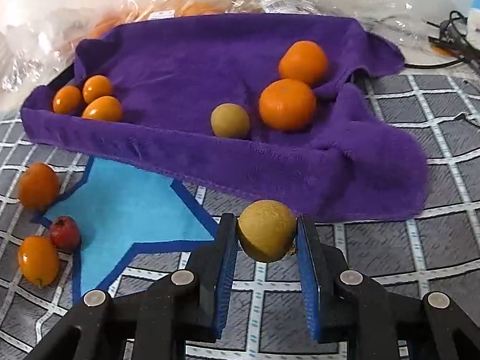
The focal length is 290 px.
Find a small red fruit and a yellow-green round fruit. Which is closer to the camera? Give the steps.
Small red fruit: at (64, 231), depth: about 15.0 cm
Yellow-green round fruit: at (266, 236), depth: about 10.6 cm
Compare the depths: 10.6 < 15.0
Answer: yellow-green round fruit
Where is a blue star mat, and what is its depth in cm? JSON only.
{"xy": [129, 210], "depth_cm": 17.7}
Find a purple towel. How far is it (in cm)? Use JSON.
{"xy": [186, 63], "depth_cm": 30.5}
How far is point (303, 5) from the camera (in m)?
0.32
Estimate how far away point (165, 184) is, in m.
0.19
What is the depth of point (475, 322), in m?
0.10
